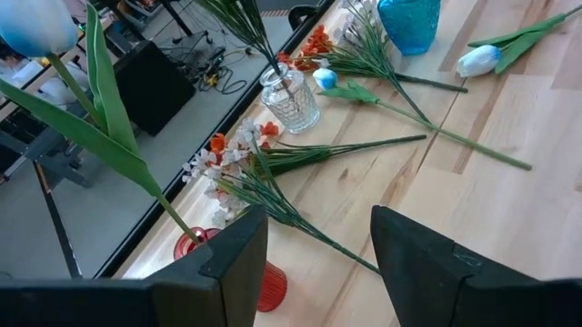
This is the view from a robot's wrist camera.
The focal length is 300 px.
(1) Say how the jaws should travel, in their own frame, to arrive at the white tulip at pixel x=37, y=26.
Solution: It's 13.3 cm left, 7.1 cm up and 5.8 cm forward in the gripper's frame.
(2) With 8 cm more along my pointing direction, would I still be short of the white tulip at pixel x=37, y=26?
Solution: nope
